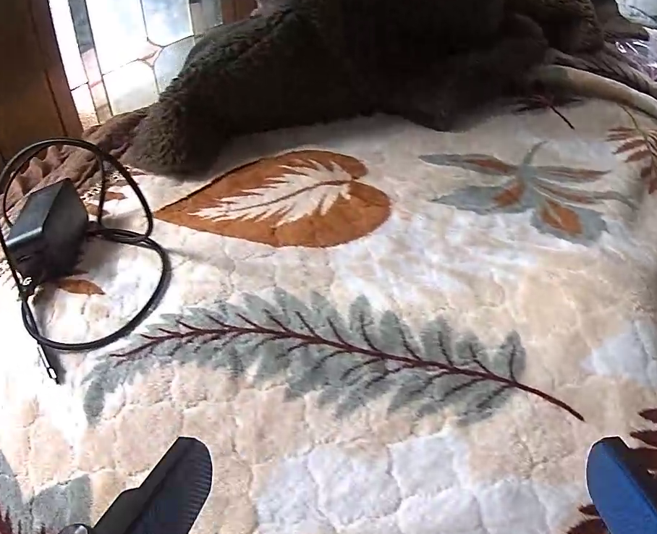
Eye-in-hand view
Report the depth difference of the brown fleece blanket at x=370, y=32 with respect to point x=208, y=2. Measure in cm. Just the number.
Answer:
-45.1
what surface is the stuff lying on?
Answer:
a cream blanket with a leaf pattern
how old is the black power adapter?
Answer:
can't tell from a photo
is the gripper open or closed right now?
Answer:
It's open, with the two fingers wide apart.
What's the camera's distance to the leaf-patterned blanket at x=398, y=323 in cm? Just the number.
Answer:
22.6
